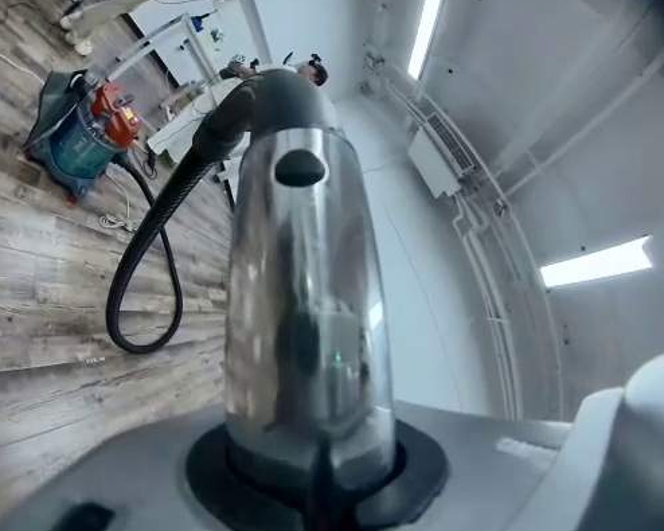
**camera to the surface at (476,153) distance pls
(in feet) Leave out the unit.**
6.4

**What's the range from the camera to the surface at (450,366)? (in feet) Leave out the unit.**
8.1

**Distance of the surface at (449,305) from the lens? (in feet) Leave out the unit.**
8.7

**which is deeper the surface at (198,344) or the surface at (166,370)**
surface at (198,344)

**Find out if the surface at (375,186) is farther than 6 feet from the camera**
yep

